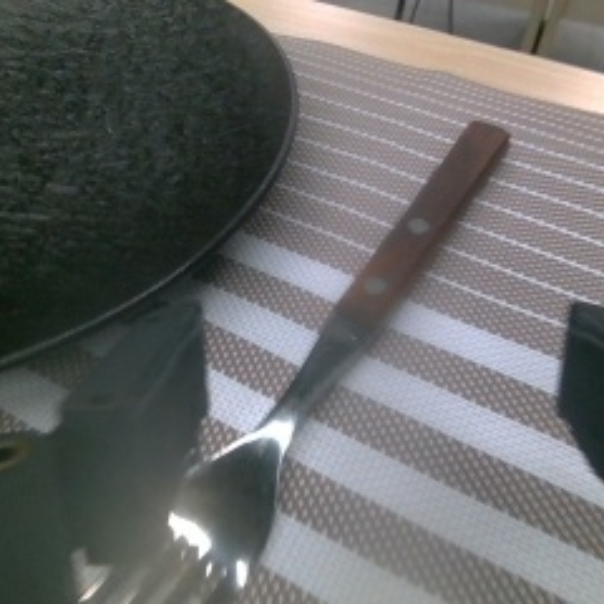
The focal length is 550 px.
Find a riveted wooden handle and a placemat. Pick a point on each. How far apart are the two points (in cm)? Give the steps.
Riveted wooden handle: pixel (381, 285), depth ~ 14.9 cm
Placemat: pixel (446, 507), depth ~ 12.1 cm
Gap across the image ~ 5.1 cm
Depth gap = 14.9 - 12.1 = 2.8 cm
Straight-line distance = sqrt(gap across the image**2 + depth gap**2) = sqrt(5.1**2 + 2.8**2) = 5.8 cm
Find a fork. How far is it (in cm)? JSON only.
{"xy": [222, 519], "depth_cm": 11.8}
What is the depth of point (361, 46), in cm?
26.6
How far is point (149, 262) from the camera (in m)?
0.137
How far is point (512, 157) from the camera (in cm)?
19.8
